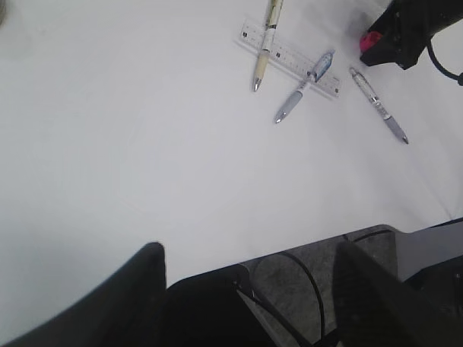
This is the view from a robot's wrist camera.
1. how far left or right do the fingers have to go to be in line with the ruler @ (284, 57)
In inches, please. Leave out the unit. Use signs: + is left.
-1.9
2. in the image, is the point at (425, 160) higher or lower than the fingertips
higher
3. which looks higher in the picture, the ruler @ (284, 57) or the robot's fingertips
the ruler @ (284, 57)
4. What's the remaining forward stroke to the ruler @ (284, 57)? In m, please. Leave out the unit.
0.419
